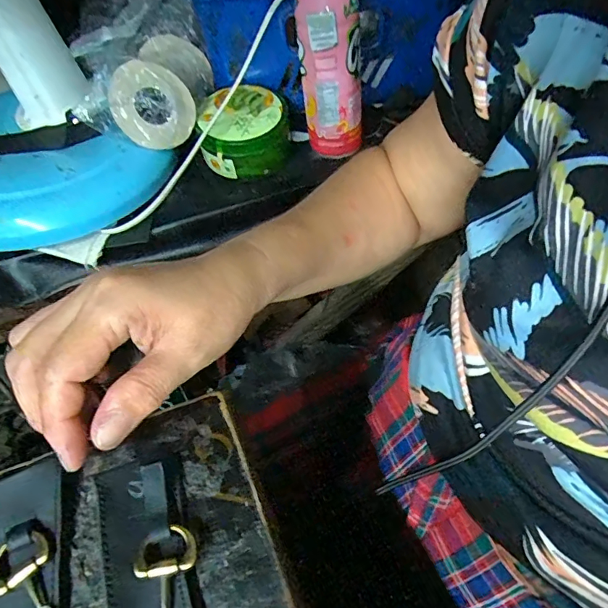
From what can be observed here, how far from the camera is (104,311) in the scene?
19.5 centimetres

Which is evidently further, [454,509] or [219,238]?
[219,238]

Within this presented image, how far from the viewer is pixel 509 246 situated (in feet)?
0.739

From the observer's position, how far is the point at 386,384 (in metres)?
0.366

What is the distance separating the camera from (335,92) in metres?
0.471

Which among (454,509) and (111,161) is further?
(111,161)

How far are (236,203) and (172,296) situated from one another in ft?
1.059

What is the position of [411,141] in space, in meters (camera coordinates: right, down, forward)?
(0.078, -0.117, 0.326)

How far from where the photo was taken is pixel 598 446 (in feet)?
0.661

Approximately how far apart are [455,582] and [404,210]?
0.260 m

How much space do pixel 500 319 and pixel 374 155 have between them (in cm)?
19.4

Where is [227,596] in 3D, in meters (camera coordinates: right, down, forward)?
(-0.032, 0.123, 0.188)

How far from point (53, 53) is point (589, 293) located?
0.579m

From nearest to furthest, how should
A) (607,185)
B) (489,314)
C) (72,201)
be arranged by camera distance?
(607,185) → (489,314) → (72,201)

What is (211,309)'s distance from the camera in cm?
22.0

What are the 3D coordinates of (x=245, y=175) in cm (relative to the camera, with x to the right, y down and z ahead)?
(-6.6, -14.6, 52.0)

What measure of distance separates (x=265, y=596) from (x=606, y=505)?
16.6 centimetres

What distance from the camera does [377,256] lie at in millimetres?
351

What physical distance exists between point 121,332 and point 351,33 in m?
0.378

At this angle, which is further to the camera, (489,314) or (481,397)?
(481,397)

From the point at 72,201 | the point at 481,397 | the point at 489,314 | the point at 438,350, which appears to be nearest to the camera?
the point at 489,314

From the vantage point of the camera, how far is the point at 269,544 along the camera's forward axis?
0.199 m

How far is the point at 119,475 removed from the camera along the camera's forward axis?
20.8cm
